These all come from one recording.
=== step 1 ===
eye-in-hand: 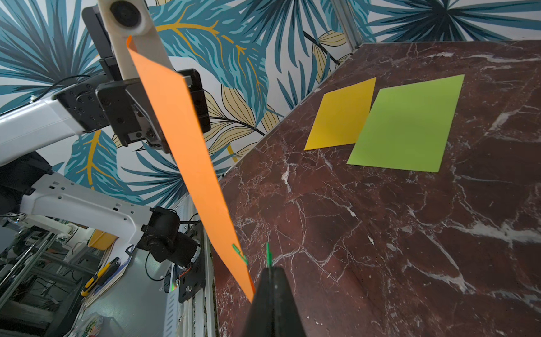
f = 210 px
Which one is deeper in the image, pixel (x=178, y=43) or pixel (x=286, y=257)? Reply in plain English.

Pixel (x=178, y=43) is deeper.

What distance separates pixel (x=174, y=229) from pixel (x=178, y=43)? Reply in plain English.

Roughly 48.4 centimetres.

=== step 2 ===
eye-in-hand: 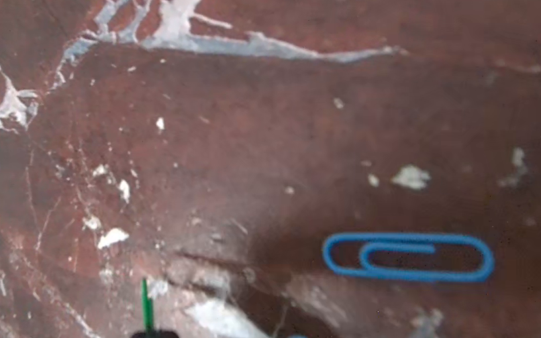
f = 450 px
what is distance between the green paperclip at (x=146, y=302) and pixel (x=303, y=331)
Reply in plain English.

That's roughly 4.3 centimetres.

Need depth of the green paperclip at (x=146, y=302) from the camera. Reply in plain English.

It's 12.4 centimetres away.

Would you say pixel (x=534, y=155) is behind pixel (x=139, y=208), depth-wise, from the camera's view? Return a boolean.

False

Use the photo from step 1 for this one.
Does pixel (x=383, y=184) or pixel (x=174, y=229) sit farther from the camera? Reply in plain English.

Pixel (x=174, y=229), by depth.

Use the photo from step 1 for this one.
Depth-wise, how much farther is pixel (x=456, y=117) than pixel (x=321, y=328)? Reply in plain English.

Pixel (x=456, y=117) is 5.1 centimetres farther back.

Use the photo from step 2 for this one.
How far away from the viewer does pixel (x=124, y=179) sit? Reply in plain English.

Its depth is about 12.2 centimetres.

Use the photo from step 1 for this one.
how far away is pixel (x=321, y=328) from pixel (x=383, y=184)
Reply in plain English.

About 22.1 centimetres apart.

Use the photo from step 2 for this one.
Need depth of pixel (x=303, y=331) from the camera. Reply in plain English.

About 10.8 centimetres.

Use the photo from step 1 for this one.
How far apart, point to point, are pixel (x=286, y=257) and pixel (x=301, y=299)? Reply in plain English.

roughly 7.2 centimetres

